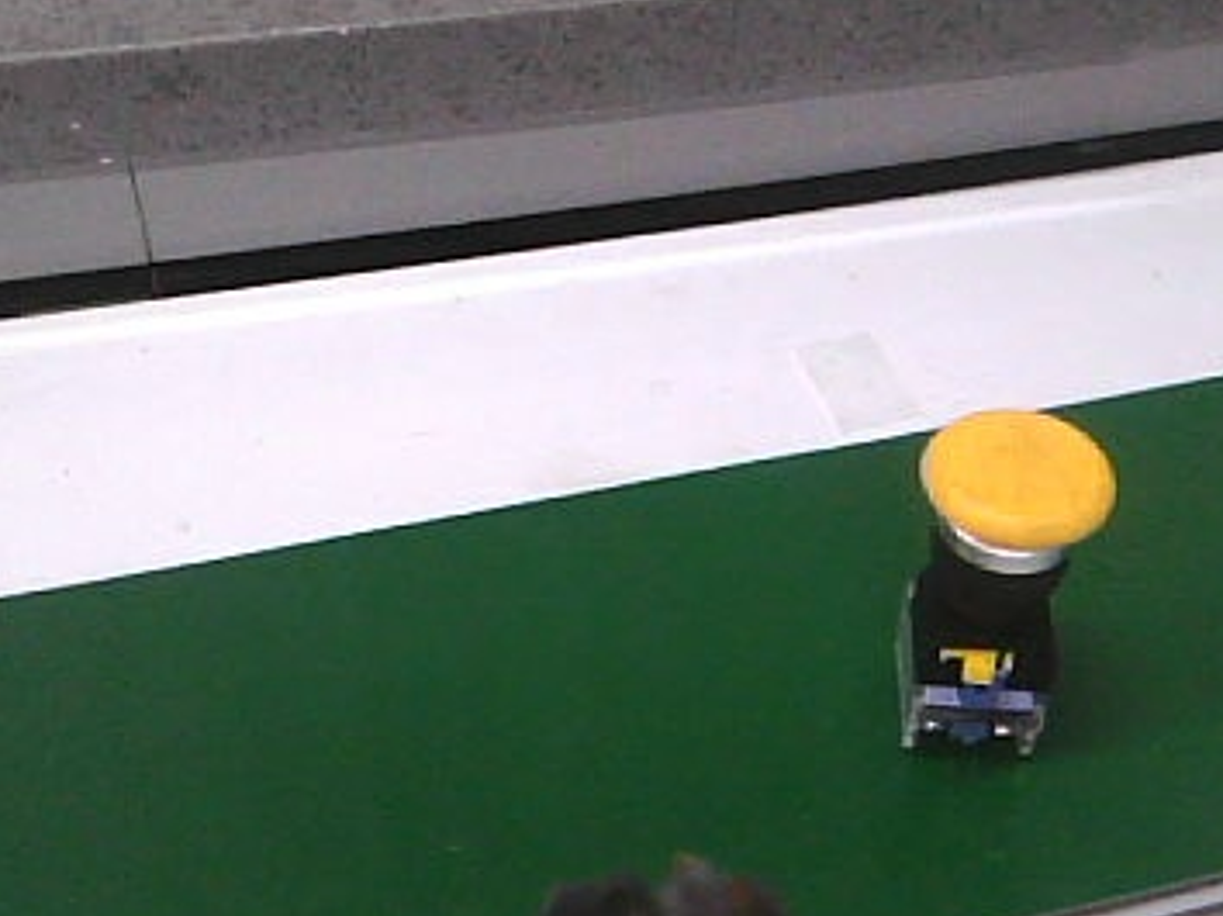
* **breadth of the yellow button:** 37 mm
